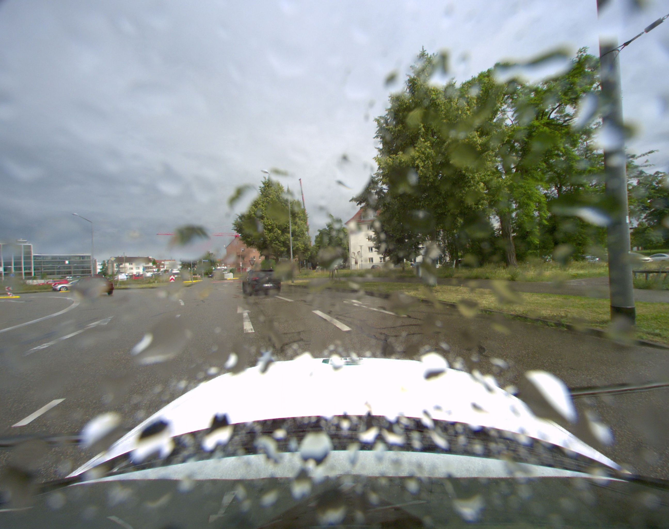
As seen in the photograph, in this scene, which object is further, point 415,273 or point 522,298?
point 415,273

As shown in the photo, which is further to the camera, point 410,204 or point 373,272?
point 373,272

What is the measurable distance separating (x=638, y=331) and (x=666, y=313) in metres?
2.39

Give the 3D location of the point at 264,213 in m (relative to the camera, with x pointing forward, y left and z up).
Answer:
(25.89, 7.72, 5.04)

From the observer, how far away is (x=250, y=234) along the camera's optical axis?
26333 millimetres

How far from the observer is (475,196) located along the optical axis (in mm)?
9621

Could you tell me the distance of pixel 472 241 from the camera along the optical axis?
2637cm

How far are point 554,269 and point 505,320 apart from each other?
47.4 feet

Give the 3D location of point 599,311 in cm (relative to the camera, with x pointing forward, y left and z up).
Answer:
(622, -646, -119)

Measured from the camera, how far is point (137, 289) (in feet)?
93.2

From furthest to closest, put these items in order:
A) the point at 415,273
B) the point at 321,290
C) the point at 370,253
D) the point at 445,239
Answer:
1. the point at 370,253
2. the point at 445,239
3. the point at 415,273
4. the point at 321,290

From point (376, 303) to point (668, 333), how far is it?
710 centimetres

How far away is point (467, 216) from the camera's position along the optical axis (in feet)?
38.1

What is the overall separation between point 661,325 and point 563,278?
11105mm

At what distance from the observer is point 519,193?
1248cm

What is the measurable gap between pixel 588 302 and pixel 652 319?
2.17m

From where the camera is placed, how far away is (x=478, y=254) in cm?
2758

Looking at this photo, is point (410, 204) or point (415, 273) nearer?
point (410, 204)

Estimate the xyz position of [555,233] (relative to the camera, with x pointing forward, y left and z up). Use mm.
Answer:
(20634, -17809, 2439)

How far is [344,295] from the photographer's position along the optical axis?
520 inches

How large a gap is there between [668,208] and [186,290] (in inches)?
3024

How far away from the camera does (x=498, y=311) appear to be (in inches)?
276

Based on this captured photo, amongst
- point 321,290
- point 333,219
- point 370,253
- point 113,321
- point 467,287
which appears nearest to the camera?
point 113,321
